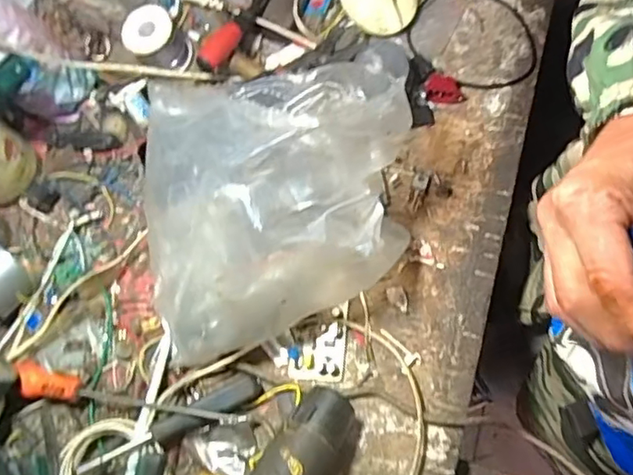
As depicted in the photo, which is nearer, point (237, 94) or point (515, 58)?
point (237, 94)

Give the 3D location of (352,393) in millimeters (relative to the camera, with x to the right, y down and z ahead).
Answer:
(33, 141, 508)

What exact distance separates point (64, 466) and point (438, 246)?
1.292 ft

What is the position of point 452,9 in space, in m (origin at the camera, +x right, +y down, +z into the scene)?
(0.152, -0.253, 0.644)

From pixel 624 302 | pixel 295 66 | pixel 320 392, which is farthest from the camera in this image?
pixel 295 66

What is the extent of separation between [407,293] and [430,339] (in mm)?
48

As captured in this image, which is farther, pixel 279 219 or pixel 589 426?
pixel 589 426

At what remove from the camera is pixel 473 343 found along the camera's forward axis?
51.4 cm

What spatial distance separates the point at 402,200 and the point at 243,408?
0.826ft

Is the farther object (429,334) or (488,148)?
(488,148)

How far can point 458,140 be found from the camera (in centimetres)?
58.5

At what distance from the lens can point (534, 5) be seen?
0.63 m

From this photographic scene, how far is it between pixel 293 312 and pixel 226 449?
139 mm

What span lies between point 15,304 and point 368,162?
0.37m

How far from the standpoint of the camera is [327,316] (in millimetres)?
532

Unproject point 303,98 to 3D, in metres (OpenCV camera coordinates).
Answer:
(-0.010, -0.116, 0.488)

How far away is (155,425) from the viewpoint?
49.4 centimetres

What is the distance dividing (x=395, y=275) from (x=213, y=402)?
0.20m

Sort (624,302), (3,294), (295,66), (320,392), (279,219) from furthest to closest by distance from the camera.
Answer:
(295,66), (3,294), (320,392), (279,219), (624,302)

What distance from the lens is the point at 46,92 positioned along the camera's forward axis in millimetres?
612

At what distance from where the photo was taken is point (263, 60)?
0.66m

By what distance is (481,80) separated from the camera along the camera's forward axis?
1.983 feet

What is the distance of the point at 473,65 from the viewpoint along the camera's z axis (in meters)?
0.61
